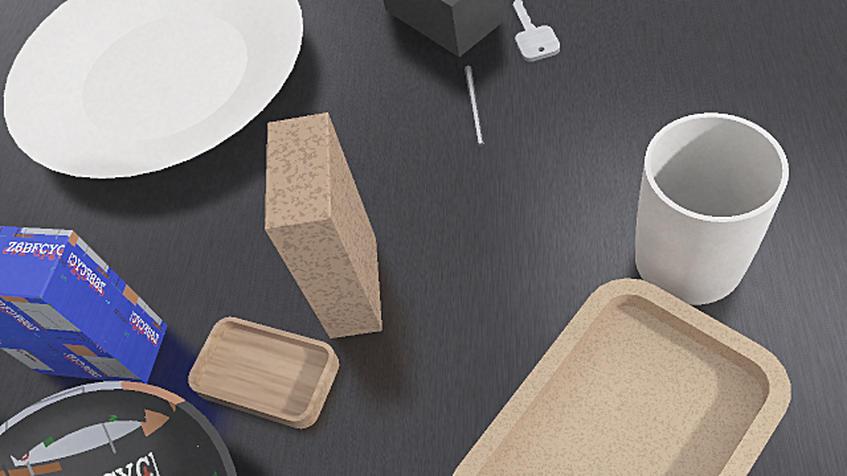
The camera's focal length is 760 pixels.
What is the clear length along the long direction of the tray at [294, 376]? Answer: roughly 6.4 cm
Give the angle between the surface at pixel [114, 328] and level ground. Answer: roughly 90 degrees
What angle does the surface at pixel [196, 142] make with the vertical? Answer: roughly 65 degrees
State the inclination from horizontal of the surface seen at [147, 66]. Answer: roughly 0 degrees
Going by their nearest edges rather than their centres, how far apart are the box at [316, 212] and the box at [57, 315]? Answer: roughly 8.9 cm
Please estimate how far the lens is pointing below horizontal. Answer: roughly 57 degrees
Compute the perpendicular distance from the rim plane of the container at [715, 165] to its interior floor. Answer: roughly 7.4 cm
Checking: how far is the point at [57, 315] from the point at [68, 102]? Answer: roughly 23.2 cm
